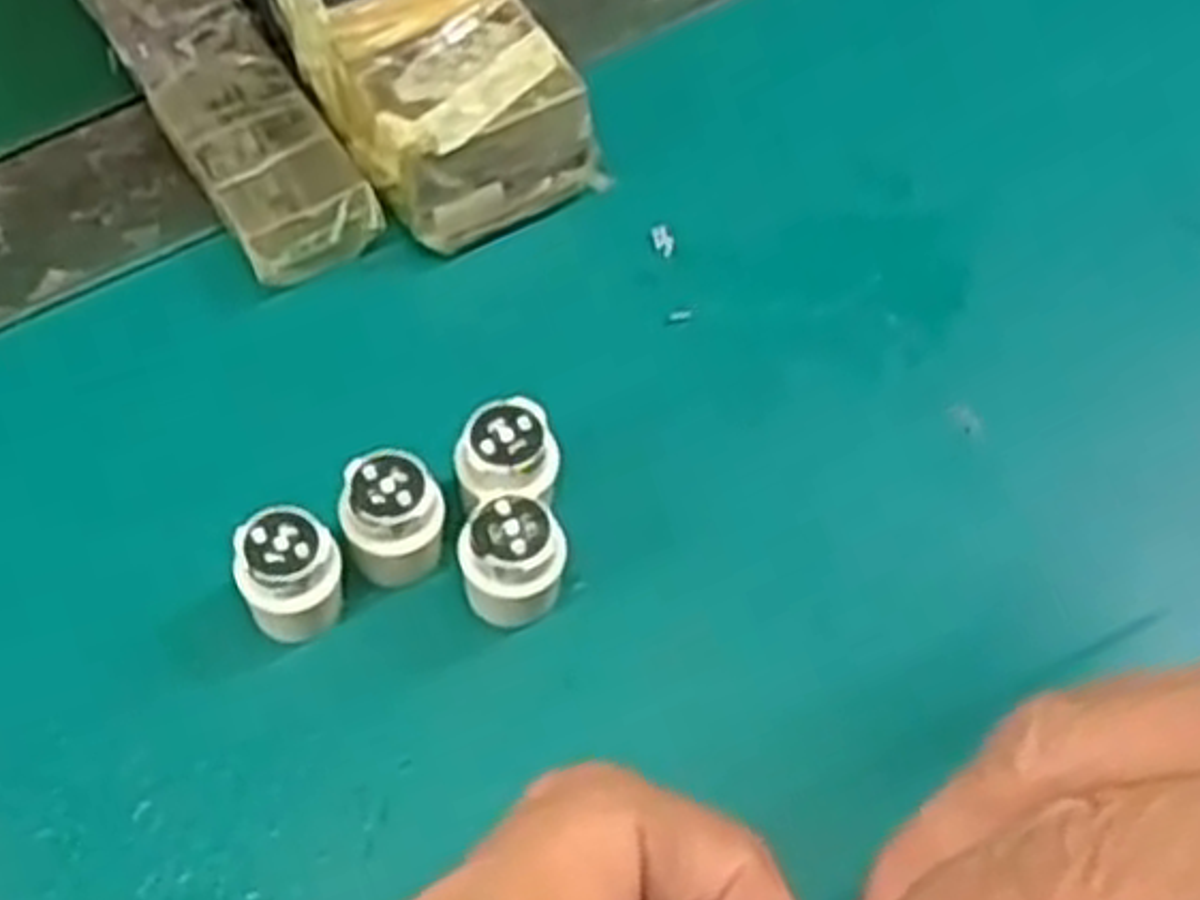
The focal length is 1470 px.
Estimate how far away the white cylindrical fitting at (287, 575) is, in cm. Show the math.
Endpoints: (287, 505), (287, 644)
True size: about 2.9 cm
Size in pixels = 644 - 505 = 139 px
Depth = focal length * true size / size in pixels = 1470 * 2.9 / 139 = 30.7 cm
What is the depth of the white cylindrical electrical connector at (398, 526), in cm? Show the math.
Endpoints: (391, 448), (390, 588)
True size: about 2.9 cm
Size in pixels = sqrt((391 - 390)^2 + (588 - 448)^2) = 140 px
Depth = focal length * true size / size in pixels = 1470 * 2.9 / 140 = 30.4 cm
